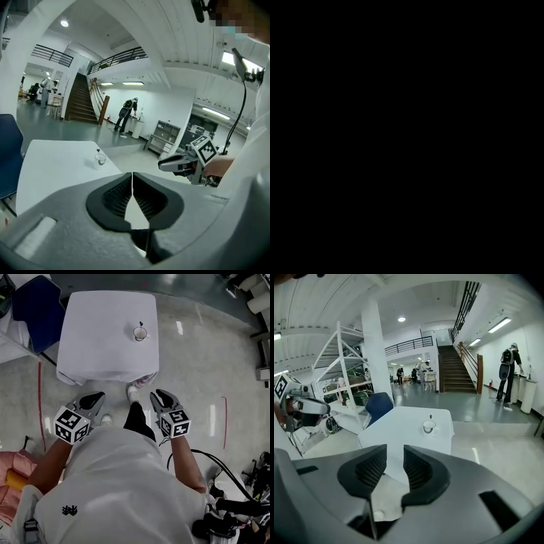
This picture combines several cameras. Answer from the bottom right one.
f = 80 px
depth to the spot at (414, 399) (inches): 103
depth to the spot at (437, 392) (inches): 113
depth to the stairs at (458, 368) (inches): 128
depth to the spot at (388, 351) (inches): 236
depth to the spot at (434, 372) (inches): 115
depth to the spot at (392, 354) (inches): 242
